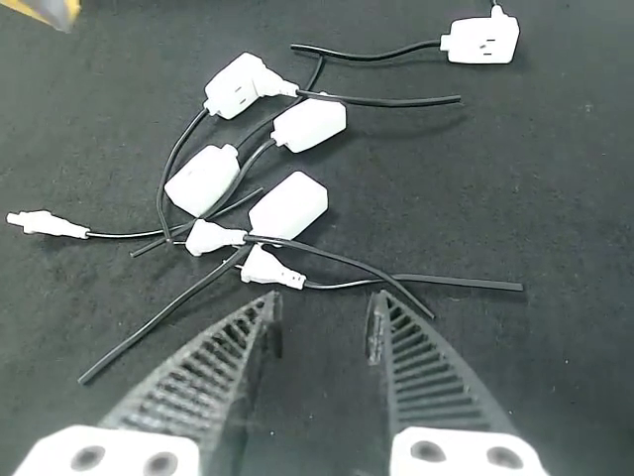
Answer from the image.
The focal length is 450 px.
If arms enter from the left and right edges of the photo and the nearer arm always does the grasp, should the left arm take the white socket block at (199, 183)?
Yes
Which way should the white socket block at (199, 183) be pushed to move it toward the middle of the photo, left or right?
Right
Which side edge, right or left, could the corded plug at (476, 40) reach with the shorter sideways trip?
Right
